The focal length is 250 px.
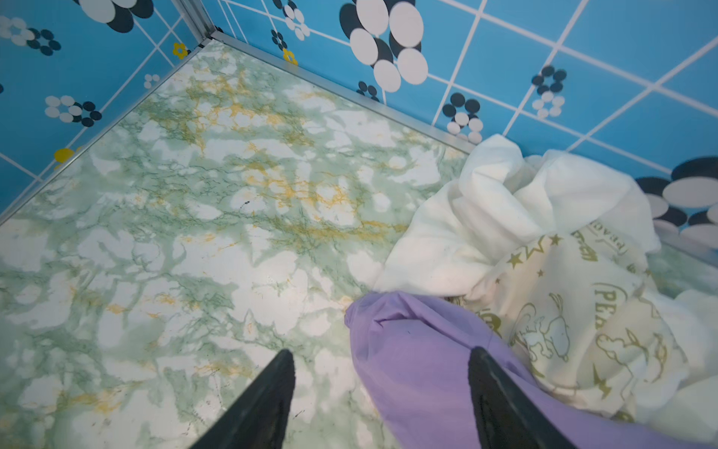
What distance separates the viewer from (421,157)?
419 millimetres

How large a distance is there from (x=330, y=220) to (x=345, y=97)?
0.243 meters

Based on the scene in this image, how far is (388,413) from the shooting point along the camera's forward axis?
0.249 metres

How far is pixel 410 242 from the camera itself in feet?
1.062

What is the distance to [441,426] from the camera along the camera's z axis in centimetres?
20.9

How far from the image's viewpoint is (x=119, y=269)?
0.401m

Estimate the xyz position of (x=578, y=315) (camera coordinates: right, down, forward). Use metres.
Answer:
(0.153, 0.059, 0.167)

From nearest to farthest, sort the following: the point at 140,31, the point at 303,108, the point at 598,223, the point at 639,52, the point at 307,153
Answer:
1. the point at 639,52
2. the point at 598,223
3. the point at 307,153
4. the point at 303,108
5. the point at 140,31

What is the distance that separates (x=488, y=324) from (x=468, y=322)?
0.029 m

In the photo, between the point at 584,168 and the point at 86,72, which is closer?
the point at 584,168

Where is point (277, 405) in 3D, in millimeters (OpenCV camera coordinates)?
(-25, 52, 81)

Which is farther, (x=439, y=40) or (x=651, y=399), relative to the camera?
(x=439, y=40)

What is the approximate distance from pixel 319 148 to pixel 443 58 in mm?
235

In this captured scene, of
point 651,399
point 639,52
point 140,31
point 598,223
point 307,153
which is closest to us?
point 651,399

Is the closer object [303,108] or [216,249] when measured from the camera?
[216,249]

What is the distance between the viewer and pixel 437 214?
34.3 cm

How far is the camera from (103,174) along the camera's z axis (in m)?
0.465

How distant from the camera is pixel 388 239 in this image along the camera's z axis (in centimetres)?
37.5

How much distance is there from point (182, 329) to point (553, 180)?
499mm

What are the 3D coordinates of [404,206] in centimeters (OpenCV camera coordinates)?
(7.4, -2.7, 39.1)

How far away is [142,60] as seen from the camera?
564 mm

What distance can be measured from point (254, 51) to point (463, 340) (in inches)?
25.87

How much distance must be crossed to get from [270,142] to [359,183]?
17.9cm
